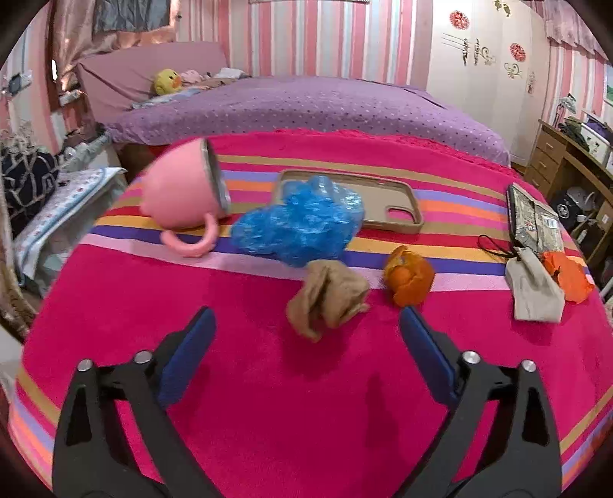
depth of the tan phone case seen at x=387, y=203	23.5 centimetres
direct distance the tan phone case seen at x=387, y=203–the spot at x=123, y=143	136.8 centimetres
distance between the spot at x=457, y=163 and the spot at x=450, y=130	65.6 centimetres
